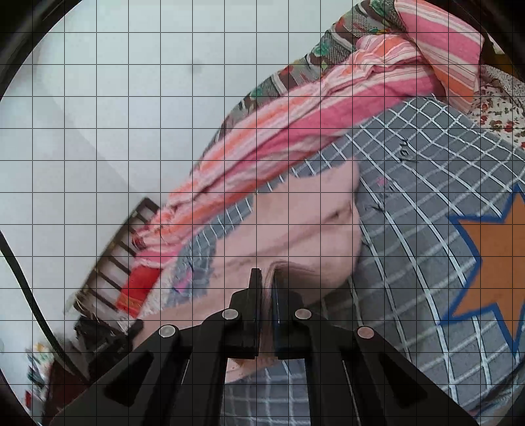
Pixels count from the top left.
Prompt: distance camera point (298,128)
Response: 19.2 inches or so.

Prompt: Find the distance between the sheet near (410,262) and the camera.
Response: Around 7.1 inches.

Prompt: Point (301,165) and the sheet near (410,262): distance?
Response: About 15.4 inches.

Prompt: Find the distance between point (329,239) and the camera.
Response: About 11.4 inches from the camera.

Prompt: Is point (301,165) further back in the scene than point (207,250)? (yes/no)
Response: No.

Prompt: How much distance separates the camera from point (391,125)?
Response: Somewhere near 13.5 inches.

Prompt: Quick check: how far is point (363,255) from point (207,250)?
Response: The distance is about 20.8 inches.

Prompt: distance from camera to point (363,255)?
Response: About 9.4 inches from the camera.

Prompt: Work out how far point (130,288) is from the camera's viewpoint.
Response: Around 35.1 inches.

